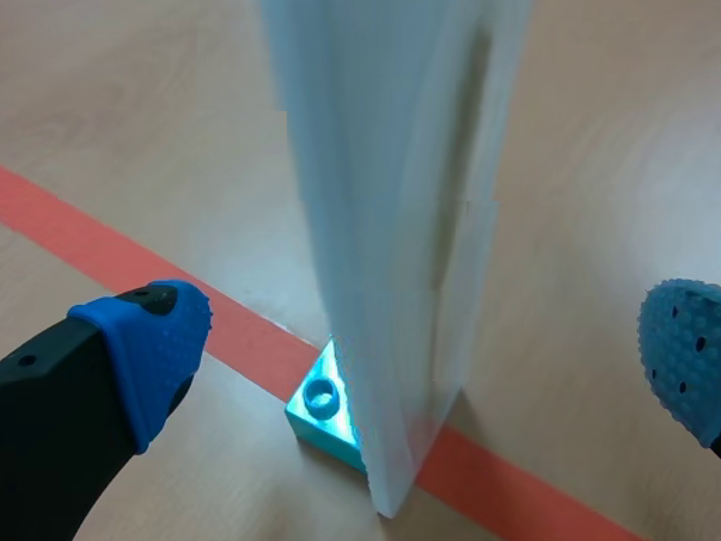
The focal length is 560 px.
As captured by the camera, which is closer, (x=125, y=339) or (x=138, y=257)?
(x=125, y=339)

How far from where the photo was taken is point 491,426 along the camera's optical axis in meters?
0.153

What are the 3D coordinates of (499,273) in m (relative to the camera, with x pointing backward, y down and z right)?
(-0.180, 0.001, 0.046)

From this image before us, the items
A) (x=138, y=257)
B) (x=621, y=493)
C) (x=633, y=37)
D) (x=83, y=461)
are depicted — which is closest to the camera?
(x=83, y=461)

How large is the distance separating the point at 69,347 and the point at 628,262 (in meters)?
0.165

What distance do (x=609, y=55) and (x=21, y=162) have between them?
0.811ft

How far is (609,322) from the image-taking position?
16.8cm

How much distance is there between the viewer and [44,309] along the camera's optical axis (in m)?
0.183

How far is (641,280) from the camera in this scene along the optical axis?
0.576ft

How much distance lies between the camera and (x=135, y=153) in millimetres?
220

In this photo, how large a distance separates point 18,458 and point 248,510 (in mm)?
87

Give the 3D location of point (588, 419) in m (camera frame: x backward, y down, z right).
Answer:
(-0.153, 0.042, 0.064)

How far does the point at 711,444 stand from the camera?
0.091 metres

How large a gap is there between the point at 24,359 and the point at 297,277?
111mm

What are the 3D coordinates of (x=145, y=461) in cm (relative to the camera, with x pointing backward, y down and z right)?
(-15.4, 5.3, -5.9)

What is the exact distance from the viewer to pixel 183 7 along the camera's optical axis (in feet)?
0.893

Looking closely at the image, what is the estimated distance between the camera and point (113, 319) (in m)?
0.086

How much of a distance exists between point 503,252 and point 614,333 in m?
0.043

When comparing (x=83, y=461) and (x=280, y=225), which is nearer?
(x=83, y=461)

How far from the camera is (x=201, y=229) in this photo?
19.7 centimetres

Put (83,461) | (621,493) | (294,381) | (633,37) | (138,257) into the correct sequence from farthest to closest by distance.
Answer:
(633,37) > (138,257) > (294,381) > (621,493) > (83,461)

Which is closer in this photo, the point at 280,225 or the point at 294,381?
the point at 294,381
